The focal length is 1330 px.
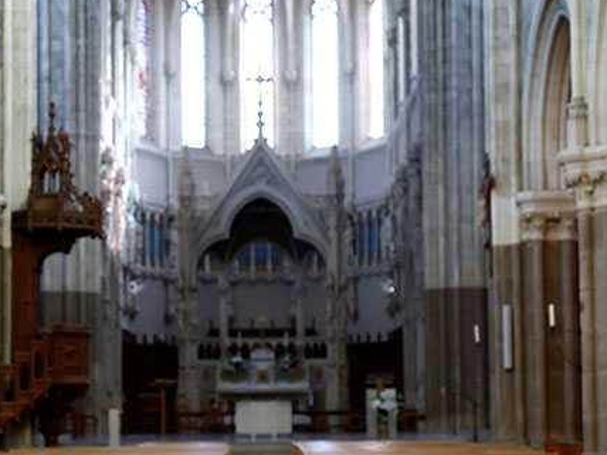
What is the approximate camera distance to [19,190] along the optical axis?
24.9 meters

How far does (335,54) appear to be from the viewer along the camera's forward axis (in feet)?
175

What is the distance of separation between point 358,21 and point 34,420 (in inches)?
1185

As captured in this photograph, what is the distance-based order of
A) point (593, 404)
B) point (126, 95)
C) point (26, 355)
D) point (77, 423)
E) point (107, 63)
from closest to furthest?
1. point (593, 404)
2. point (26, 355)
3. point (77, 423)
4. point (107, 63)
5. point (126, 95)

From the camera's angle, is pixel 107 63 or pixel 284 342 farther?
pixel 284 342

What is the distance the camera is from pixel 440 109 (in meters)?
33.6

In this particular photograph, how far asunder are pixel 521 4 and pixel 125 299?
23.8 metres

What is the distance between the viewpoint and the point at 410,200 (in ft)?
128

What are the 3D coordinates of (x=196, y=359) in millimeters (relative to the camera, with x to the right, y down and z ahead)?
(-3784, 4656, 46565)

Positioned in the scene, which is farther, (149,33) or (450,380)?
(149,33)

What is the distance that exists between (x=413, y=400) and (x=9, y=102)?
1702 cm

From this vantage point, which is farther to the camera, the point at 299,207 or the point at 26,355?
the point at 299,207

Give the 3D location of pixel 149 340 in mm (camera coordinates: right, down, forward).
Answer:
(-5558, 4092, 47585)

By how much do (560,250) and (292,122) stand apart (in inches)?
1239

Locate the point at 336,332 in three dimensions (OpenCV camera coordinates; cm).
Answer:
(116, 366, 4616)

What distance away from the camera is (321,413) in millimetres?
35481

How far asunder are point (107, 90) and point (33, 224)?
15304 millimetres

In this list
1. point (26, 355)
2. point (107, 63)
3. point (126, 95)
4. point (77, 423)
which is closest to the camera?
point (26, 355)

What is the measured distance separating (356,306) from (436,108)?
615 inches

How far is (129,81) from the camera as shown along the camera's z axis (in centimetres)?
4749

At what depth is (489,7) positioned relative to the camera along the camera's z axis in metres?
24.7

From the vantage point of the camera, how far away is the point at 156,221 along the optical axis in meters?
49.5

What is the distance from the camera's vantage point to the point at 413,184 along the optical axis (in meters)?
38.2
